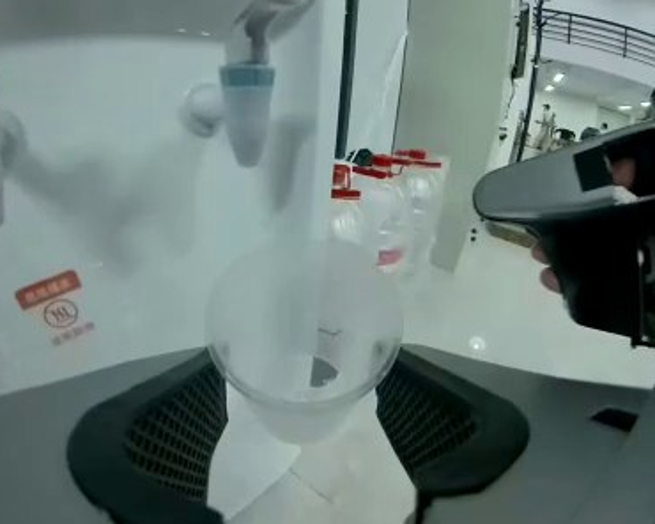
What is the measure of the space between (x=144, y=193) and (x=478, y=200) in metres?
0.186

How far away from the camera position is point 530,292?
1161 mm

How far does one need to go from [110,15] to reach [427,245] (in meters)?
1.171

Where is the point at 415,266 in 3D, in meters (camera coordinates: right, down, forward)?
(0.366, 0.023, 1.108)

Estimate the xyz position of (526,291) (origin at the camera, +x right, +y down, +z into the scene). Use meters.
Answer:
(0.965, 0.168, 1.171)

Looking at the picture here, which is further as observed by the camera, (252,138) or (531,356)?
(531,356)

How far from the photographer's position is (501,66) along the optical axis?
73.1cm

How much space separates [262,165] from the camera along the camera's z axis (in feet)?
0.581

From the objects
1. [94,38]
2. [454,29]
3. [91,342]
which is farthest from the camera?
[454,29]

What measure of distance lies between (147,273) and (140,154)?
0.071 m

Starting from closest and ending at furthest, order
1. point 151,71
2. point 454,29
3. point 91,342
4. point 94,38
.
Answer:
point 94,38 < point 151,71 < point 91,342 < point 454,29

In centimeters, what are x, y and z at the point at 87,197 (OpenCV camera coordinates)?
(-11.5, -2.7, 9.6)

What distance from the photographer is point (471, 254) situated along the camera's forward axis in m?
1.386

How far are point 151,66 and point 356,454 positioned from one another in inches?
27.15

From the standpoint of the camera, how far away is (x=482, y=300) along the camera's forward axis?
1081 mm

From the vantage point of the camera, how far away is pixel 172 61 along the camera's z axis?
0.318 feet

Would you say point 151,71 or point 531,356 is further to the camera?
point 531,356

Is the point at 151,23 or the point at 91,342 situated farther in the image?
the point at 91,342

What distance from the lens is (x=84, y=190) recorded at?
0.094 m

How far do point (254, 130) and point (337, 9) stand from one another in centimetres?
10.2

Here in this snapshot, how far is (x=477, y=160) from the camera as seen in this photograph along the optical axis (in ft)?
3.095

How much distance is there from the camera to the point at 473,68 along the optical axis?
79.0 cm

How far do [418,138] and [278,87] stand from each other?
3.491 feet
